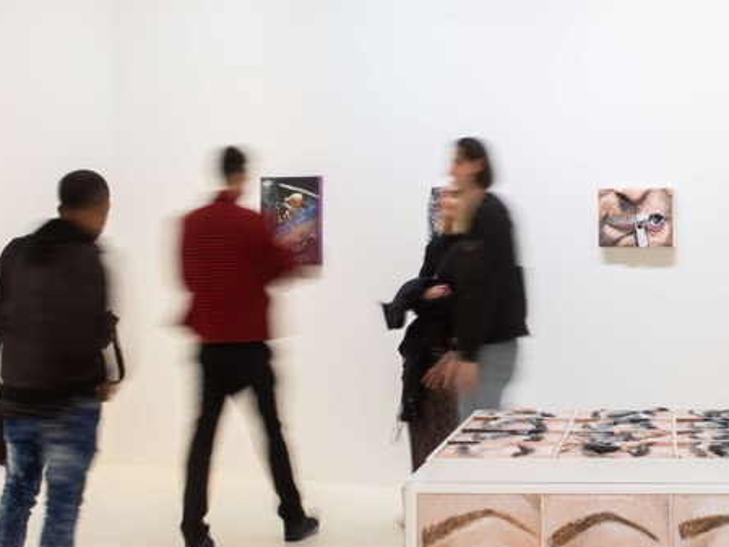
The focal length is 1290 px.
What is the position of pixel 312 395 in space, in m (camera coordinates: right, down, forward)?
(-0.27, 0.66, 7.08)

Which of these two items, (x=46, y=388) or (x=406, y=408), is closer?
(x=46, y=388)

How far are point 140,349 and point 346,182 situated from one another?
66.8 inches

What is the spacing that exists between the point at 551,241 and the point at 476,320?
1.69 m

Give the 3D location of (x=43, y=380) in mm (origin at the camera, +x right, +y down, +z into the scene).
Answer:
(-988, 333, 4154)

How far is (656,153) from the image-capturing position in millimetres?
6133

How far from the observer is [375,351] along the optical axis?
22.6 feet

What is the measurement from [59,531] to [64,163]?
3643 millimetres

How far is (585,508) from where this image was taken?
7.97 ft

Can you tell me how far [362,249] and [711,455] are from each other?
4472 mm

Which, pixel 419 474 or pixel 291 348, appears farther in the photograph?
pixel 291 348

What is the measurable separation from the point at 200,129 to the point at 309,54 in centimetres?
84

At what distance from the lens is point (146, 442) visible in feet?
25.4

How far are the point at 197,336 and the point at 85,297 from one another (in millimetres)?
1392

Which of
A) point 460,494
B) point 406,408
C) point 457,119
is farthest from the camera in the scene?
point 457,119

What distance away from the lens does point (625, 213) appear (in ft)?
20.2

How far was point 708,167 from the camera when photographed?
19.7ft

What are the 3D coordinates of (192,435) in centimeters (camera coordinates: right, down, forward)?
(-70, 67, 547)

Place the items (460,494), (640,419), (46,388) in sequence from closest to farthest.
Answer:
(460,494)
(640,419)
(46,388)

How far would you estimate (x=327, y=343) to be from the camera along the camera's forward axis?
277 inches

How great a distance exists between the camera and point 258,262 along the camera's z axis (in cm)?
543

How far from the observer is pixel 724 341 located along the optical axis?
235 inches

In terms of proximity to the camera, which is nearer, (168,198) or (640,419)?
(640,419)
